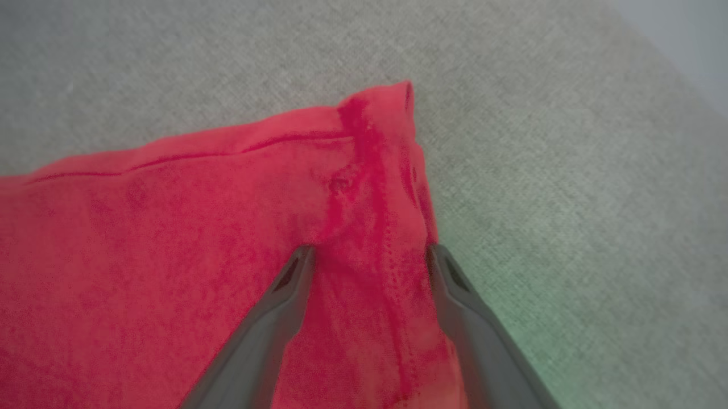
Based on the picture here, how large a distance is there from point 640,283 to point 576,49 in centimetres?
10.4

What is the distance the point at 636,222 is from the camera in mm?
112

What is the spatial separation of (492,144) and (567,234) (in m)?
0.046

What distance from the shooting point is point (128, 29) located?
0.100 meters

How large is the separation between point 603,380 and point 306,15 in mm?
182

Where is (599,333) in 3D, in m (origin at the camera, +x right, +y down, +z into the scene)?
(0.092, 0.050, 0.104)

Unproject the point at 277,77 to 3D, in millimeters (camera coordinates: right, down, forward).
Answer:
(-31, -47, 103)

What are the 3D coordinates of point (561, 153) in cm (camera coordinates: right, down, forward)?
(8.1, -2.1, 11.2)

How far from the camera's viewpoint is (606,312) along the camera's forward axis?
0.105 meters

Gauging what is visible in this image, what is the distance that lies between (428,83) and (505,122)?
3.5 cm

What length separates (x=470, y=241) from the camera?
0.336 ft

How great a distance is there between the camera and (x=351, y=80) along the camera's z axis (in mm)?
106

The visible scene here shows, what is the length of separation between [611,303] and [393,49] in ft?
0.433

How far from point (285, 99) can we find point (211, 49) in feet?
0.111

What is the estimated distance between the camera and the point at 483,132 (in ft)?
0.357

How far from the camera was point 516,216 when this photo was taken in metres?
0.106

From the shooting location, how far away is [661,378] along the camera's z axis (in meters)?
0.105

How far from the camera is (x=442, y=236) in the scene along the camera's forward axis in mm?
101
